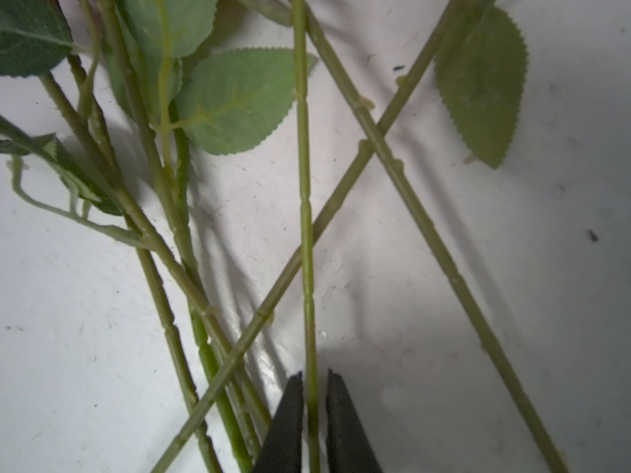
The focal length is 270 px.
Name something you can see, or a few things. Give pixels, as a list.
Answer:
- single thin stem (306,245)

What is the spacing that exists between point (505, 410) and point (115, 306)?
0.495 ft

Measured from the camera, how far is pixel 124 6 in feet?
0.30

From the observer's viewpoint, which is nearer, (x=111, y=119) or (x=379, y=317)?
(x=379, y=317)

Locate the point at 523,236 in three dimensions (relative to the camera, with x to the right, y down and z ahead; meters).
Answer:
(0.069, 0.000, 0.092)

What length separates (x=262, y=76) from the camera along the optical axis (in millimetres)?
102

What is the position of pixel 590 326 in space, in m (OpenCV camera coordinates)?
(0.087, 0.027, 0.088)

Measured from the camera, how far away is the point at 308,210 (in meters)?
0.09

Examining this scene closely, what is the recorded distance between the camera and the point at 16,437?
122mm

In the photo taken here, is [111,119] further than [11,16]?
Yes

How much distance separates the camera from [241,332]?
0.11 metres

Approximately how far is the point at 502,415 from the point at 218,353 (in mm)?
97

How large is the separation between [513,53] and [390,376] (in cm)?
11.1

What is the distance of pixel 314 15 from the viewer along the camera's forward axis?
104 millimetres

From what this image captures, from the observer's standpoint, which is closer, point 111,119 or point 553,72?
point 553,72

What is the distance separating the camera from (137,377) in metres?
0.11

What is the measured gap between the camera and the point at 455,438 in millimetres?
93

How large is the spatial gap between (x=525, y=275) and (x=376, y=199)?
0.178 feet
